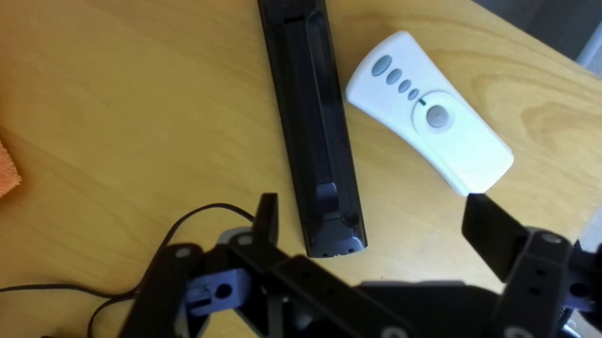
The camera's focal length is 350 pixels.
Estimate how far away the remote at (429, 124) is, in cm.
25.1
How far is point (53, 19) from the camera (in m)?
0.271
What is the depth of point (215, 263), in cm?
11.2
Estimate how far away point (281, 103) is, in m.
0.256
